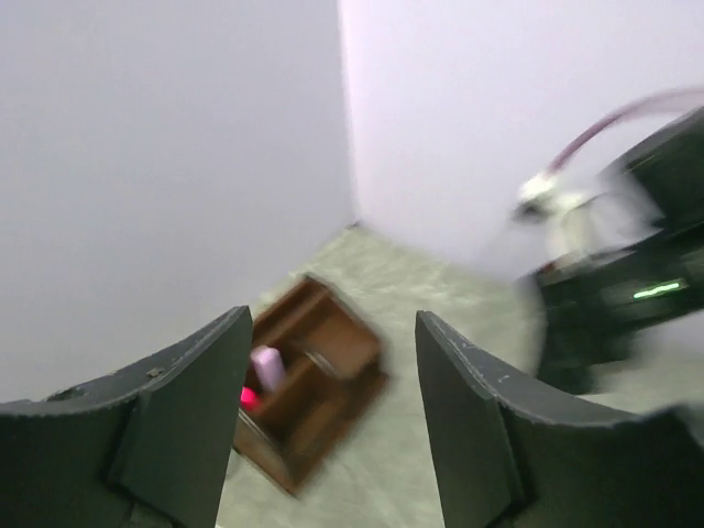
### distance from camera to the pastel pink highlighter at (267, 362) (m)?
0.479 metres

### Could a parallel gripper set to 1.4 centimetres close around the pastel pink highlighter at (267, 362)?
no

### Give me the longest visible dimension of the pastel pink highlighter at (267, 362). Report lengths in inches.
1.9 inches

